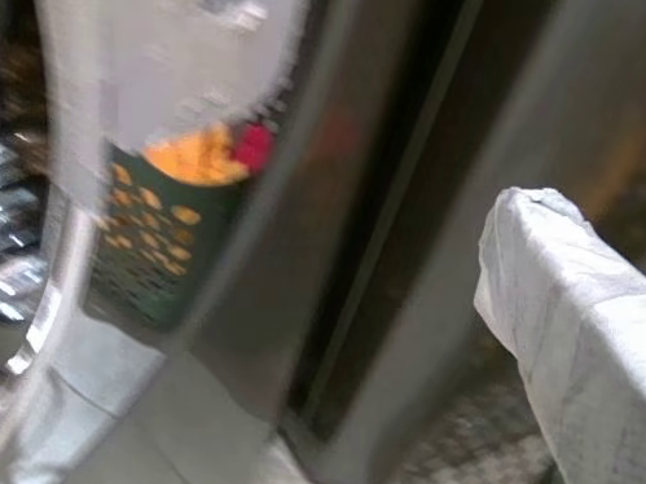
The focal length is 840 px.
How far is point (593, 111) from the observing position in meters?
0.35

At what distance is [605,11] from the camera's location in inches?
11.61

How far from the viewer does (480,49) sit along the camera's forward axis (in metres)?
0.30

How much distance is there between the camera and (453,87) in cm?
31.5

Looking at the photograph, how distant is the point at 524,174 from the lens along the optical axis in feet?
1.20

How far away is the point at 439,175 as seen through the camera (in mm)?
354

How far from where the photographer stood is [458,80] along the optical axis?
0.31m

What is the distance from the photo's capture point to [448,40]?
0.972 feet

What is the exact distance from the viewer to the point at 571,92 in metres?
0.33
